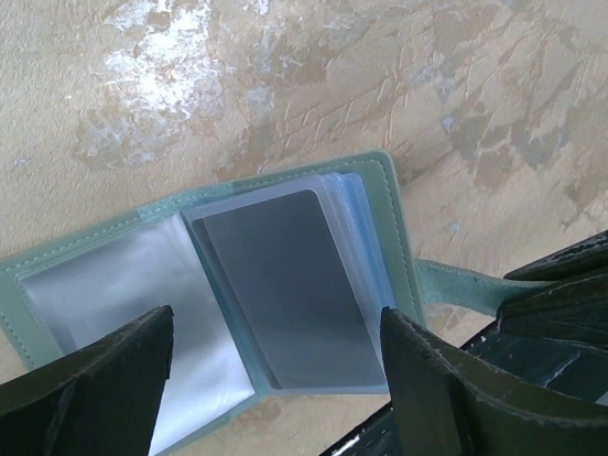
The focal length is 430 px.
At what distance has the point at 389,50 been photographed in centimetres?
19.4

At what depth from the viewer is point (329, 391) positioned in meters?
0.177

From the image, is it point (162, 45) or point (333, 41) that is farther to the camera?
point (333, 41)

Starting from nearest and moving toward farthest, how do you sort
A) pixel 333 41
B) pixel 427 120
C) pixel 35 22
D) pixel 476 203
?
pixel 35 22 < pixel 333 41 < pixel 427 120 < pixel 476 203

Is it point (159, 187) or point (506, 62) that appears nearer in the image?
point (159, 187)

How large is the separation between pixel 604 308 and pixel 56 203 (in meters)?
0.175

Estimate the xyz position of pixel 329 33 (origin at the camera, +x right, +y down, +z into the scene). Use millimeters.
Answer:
(11, -81, 182)

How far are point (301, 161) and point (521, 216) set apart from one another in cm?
14.2

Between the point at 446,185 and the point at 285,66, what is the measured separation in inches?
4.01

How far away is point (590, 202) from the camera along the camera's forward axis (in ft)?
0.887

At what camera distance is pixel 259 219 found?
151 mm

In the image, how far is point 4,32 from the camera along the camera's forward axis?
13.8 cm

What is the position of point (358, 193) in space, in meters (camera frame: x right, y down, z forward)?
(0.018, -0.011, 0.140)

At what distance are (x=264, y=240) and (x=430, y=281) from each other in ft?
0.195

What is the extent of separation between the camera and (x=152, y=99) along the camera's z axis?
0.159 metres

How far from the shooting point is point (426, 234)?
0.729 ft

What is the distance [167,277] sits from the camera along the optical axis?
0.548ft

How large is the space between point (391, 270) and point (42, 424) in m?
0.109

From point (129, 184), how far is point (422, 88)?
0.454ft

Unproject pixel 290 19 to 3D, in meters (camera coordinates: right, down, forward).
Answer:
(-0.006, -0.083, 0.174)

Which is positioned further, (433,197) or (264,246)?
(433,197)

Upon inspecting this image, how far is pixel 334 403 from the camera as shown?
0.719 feet

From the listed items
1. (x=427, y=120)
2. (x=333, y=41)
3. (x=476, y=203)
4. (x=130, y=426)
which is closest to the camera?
(x=130, y=426)
